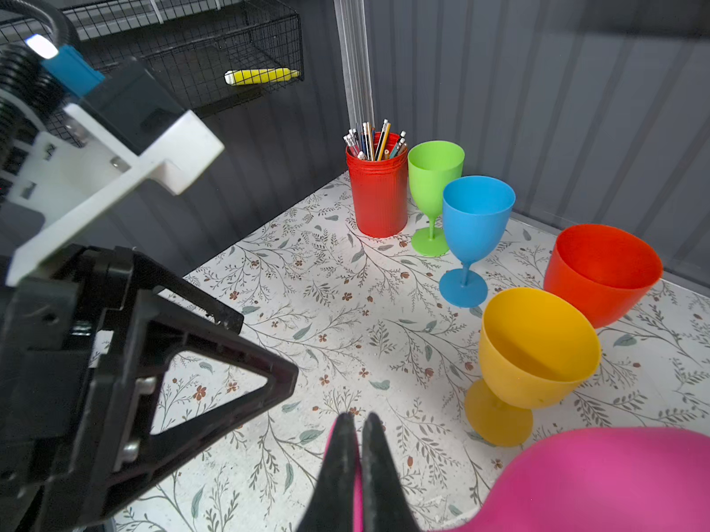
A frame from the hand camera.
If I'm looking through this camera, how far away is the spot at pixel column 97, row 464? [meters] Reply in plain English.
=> Seen from the camera, the spot at pixel column 97, row 464 lies at a depth of 0.091 meters.
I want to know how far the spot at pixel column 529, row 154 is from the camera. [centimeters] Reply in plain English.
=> The spot at pixel column 529, row 154 is at a depth of 52.8 centimeters.
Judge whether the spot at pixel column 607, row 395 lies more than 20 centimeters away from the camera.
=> Yes.
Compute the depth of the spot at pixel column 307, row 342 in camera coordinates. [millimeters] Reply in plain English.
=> The range from the camera to the spot at pixel column 307, row 342 is 458 millimeters.
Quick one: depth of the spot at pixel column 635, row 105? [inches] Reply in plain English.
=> The z-distance from the camera to the spot at pixel column 635, row 105 is 15.4 inches.
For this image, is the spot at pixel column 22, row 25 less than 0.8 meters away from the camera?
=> Yes.
